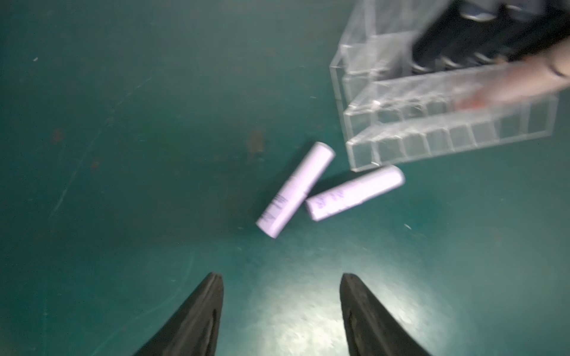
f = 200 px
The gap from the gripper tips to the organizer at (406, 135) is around 6 inches.
